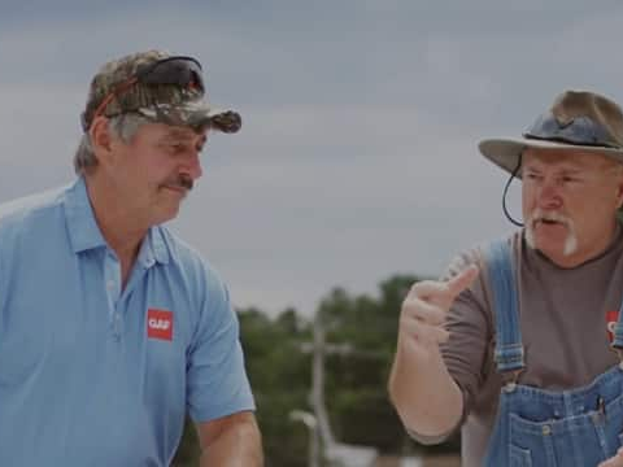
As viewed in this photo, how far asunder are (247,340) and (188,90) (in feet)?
183

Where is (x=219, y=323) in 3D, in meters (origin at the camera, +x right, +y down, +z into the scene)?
(-0.19, 0.19, 4.67)

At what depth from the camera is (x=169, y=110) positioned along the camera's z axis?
4.28 m

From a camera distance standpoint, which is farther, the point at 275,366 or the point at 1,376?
the point at 275,366

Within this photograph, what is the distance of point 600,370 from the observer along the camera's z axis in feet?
15.3

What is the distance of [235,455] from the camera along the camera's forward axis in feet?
15.0

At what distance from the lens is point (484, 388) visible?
4.75m

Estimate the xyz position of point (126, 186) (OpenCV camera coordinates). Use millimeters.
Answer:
(-366, -94, 4347)

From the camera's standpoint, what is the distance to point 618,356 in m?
4.66

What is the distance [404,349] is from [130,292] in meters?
0.57

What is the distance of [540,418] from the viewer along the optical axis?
4655mm

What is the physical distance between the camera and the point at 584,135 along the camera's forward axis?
15.3 feet

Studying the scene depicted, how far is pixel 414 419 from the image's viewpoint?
14.9 feet

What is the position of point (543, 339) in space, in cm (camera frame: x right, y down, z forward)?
(49, 22, 468)

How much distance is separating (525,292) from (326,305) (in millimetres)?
60231

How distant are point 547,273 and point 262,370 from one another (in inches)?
2298

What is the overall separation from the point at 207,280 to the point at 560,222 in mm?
754

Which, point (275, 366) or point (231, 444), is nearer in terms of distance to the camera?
point (231, 444)

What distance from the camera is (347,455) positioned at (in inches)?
2378

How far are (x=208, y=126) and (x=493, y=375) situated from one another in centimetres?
90

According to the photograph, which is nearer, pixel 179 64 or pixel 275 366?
pixel 179 64
